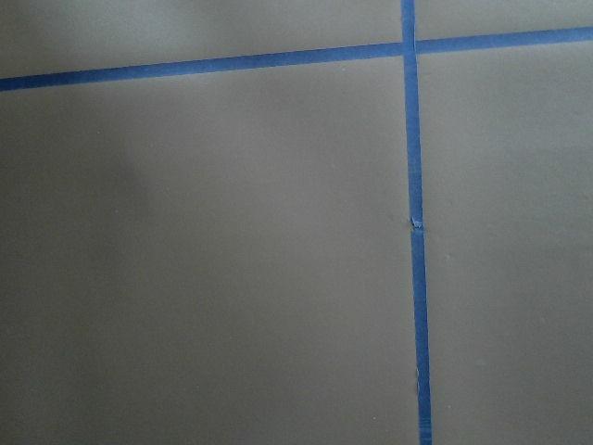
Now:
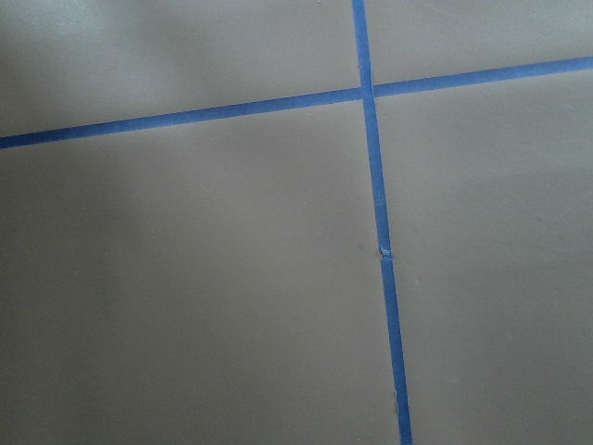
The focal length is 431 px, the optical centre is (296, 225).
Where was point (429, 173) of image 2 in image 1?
[470, 141]
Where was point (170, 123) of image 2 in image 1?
[191, 72]
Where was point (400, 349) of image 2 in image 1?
[425, 326]
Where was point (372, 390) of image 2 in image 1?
[392, 368]
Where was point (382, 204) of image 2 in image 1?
[416, 172]
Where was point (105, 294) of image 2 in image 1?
[113, 253]
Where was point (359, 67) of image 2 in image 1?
[402, 19]
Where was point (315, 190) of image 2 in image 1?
[345, 153]
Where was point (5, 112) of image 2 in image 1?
[9, 50]
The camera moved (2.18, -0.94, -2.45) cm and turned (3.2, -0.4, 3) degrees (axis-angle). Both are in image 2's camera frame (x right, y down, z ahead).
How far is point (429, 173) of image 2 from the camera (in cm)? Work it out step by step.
In image 1: (470, 141)
Lens distortion: small
Corrected for the turn = (470, 141) rotated by (-3.2, 0.4, -3) degrees = (468, 157)
Disparity in x = 468 − 429 = 39 px
Pixels from centre = 468 − 296 = 172 px
Depth = (focal length × move right − pixels from centre × move ahead) ÷ disparity = (431 × 2.18 − 172 × (-2.45)) ÷ 39 = (939.58 − (-421.4)) ÷ 39 = 1360.98 ÷ 39 = 34.9 cm
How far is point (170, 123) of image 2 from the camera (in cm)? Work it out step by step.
In image 1: (191, 72)
Lens distortion: small
Corrected for the turn = (191, 72) rotated by (-3.2, 0.4, -3) degrees = (189, 104)
Disparity in x = 189 − 170 = 19 px
Pixels from centre = 189 − 296 = -107 px
Depth = (focal length × move right − pixels from centre × move ahead) ÷ disparity = (431 × 2.18 − (-107) × (-2.45)) ÷ 19 = (939.58 − 262.15) ÷ 19 = 677.43 ÷ 19 = 35.7 cm
